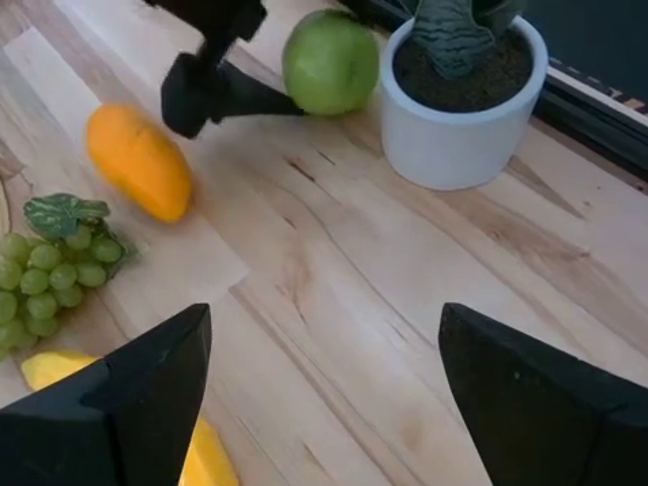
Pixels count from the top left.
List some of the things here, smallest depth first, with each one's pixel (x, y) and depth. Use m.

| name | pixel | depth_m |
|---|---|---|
| white potted plant | [462, 82] | 0.258 |
| green apple | [331, 60] | 0.308 |
| orange mango | [131, 151] | 0.314 |

